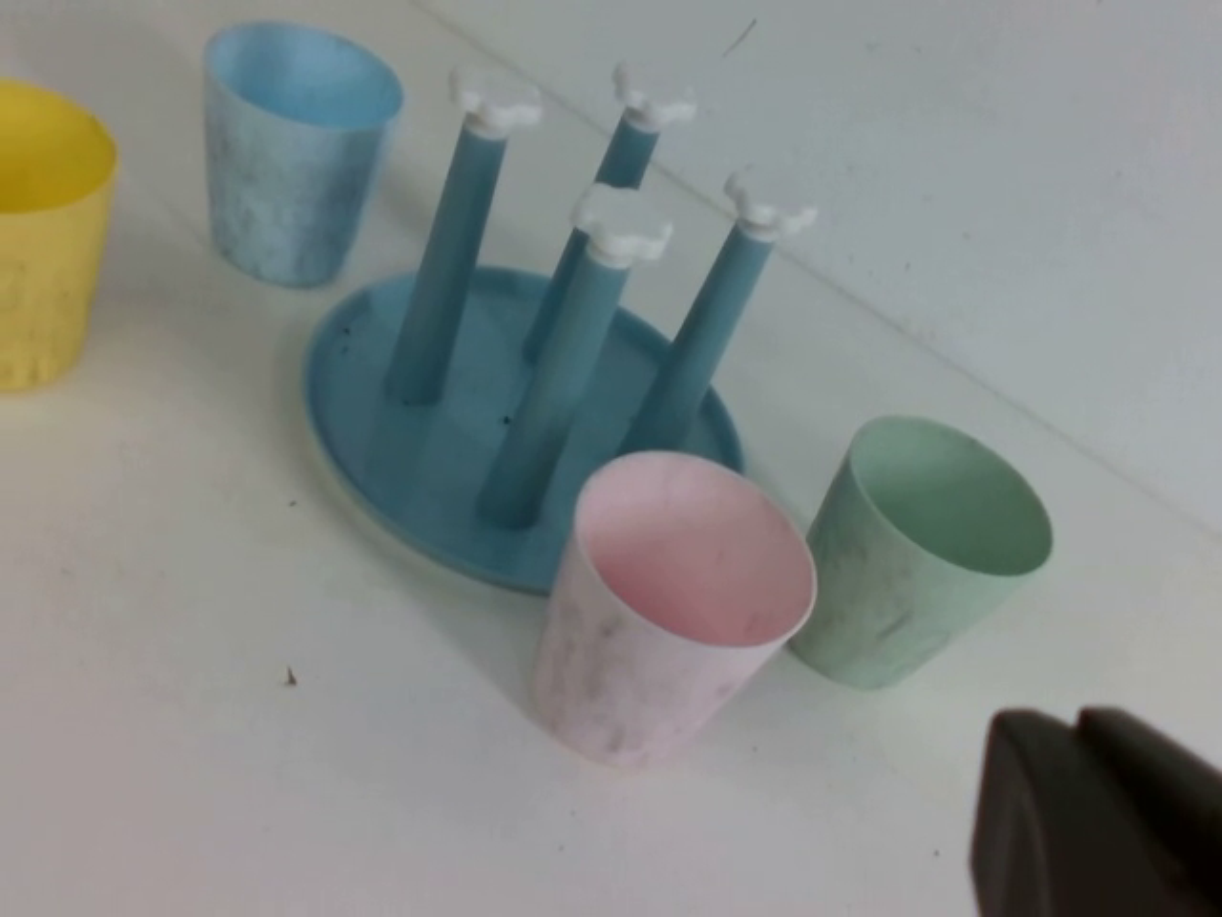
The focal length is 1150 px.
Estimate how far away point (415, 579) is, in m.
0.413
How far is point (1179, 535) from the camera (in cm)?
60.5
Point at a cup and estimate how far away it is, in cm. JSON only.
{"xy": [917, 554], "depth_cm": 38.2}
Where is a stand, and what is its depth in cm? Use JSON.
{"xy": [401, 449], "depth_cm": 45.2}
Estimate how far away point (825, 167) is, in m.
0.639
